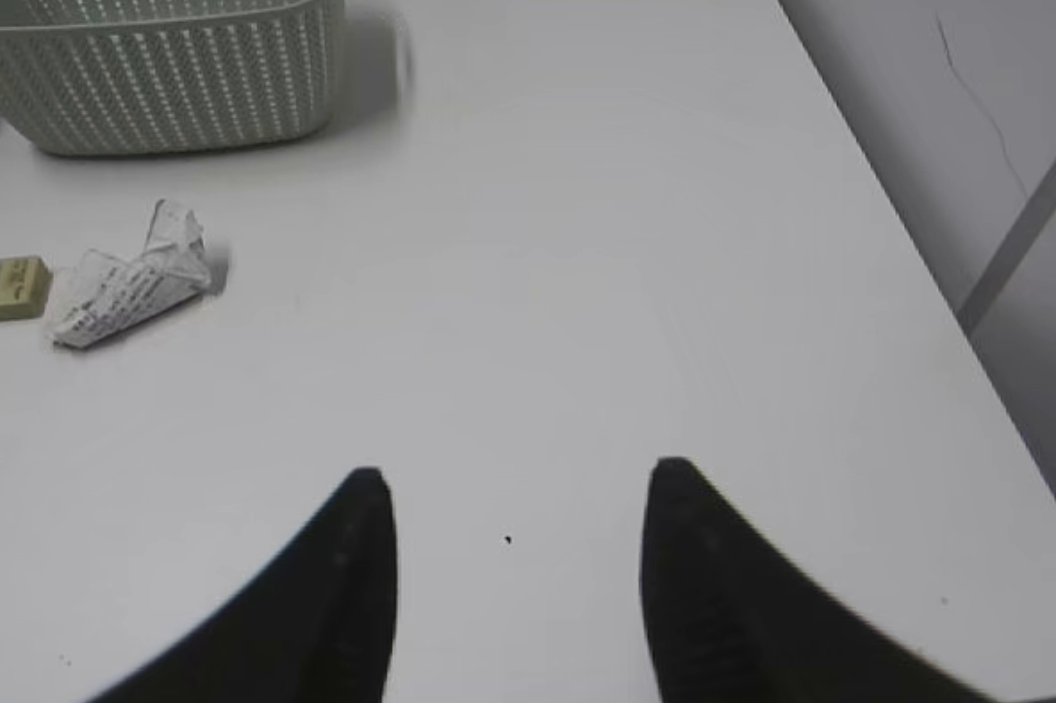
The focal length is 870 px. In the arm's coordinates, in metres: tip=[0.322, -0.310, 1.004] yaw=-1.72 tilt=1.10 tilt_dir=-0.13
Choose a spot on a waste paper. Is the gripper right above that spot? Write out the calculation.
Waste paper: pixel (129, 284)
Spot straight below the gripper: below the image
Offset right in the image ≈ -0.187 m
Offset up in the image ≈ 0.229 m
Image right, in the arm's axes = (cos(yaw), sin(yaw)) = (cos(-1.72), sin(-1.72)) = (-0.149, -0.989)
Image up, in the arm's axes = (-sin(yaw), cos(yaw)) = (0.989, -0.149)
Move = offset right · image right + offset up · image up = -0.187 · (-0.149, -0.989) + 0.229 · (0.989, -0.149) = (0.254, 0.151) m
New position = tip + move = (0.322, -0.310) + (0.254, 0.151) = (0.576, -0.159) m
Length of the move = √(0.254² + 0.151²) = 0.295 m
Lined up (within 0.02 m)? 0.295 ≥ 0.02, so no
